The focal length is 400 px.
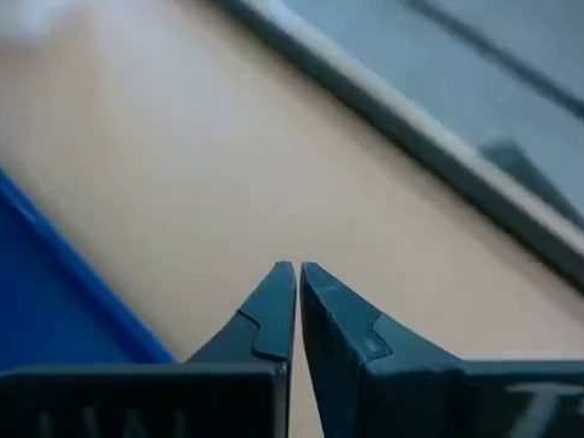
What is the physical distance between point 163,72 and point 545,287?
1.072 feet

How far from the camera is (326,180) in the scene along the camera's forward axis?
0.297m

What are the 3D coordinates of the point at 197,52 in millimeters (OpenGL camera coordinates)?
(-79, 139, -324)

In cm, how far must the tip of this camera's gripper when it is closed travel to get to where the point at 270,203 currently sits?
18.1

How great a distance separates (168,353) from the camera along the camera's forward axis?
23.8cm

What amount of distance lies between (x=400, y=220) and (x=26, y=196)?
0.892 feet

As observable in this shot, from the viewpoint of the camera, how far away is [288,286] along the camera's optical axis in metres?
0.088

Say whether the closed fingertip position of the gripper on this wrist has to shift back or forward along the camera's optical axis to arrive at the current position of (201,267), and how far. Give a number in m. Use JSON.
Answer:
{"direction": "forward", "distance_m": 0.158}

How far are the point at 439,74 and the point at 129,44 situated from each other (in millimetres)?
1211

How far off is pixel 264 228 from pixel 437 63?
4.165ft

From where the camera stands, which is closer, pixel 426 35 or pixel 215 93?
pixel 215 93

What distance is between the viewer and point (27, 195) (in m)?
0.274

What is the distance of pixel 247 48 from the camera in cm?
32.9

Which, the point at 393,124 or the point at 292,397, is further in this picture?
the point at 393,124

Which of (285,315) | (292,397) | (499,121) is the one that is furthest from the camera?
(499,121)

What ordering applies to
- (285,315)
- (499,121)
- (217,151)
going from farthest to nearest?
(499,121)
(217,151)
(285,315)

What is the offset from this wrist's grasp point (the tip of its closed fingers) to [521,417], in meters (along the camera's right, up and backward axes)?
(0.017, 0.000, 0.073)

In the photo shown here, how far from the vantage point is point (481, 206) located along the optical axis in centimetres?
28.8

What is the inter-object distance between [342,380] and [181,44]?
326 mm

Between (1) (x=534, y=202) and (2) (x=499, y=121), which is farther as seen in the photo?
(2) (x=499, y=121)

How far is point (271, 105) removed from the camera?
31.3 centimetres

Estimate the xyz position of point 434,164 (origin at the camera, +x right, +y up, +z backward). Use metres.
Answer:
(0.104, 0.040, -0.295)

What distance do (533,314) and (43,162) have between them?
1.190ft

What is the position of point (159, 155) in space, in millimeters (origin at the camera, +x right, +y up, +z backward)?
(-100, 48, -292)

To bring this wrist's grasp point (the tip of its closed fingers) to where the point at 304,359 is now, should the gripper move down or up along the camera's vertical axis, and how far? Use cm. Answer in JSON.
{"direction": "down", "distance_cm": 7.2}

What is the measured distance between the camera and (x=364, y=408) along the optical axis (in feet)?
0.200

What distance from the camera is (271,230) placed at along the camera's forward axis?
28.1 cm
